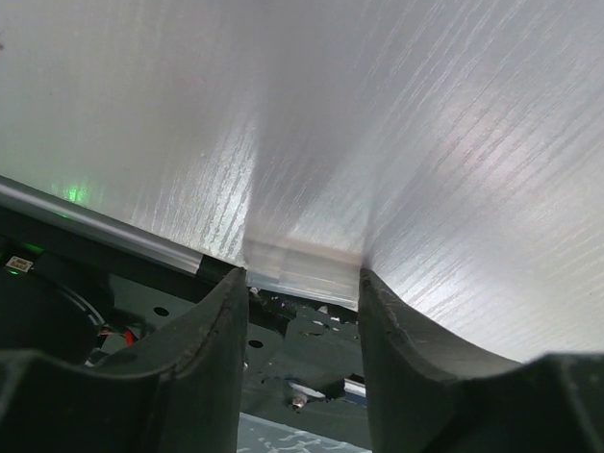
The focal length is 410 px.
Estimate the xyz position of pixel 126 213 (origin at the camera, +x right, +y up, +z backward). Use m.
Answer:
(-0.061, 0.004, -0.145)

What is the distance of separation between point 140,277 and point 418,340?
11.4 cm

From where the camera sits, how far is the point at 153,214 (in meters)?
0.144

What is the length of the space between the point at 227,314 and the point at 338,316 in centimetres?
7.6

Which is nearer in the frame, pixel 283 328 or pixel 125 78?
pixel 125 78

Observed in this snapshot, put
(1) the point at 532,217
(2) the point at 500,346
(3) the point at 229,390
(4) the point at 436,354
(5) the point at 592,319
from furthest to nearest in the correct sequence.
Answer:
1. (2) the point at 500,346
2. (5) the point at 592,319
3. (1) the point at 532,217
4. (3) the point at 229,390
5. (4) the point at 436,354

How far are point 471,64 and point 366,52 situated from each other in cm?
2.4

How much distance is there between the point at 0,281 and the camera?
5.41 inches

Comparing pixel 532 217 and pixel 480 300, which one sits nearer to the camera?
pixel 532 217

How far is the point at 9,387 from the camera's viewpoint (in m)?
0.033

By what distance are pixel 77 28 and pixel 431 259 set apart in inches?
4.84

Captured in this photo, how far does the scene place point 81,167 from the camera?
133mm

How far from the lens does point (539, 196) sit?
0.385 ft

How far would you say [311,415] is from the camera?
0.763ft

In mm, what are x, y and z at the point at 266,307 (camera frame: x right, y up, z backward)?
(-14, -33, -167)

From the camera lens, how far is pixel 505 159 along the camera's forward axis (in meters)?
0.110

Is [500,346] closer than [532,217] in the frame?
No

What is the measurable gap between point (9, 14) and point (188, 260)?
9.1cm

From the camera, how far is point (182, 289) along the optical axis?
6.33 inches

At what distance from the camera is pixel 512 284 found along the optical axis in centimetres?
14.5

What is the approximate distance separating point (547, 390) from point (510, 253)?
0.368 ft

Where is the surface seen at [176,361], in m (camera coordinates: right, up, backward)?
(-0.021, -0.022, -0.069)

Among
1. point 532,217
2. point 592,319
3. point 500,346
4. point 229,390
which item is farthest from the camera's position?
point 500,346
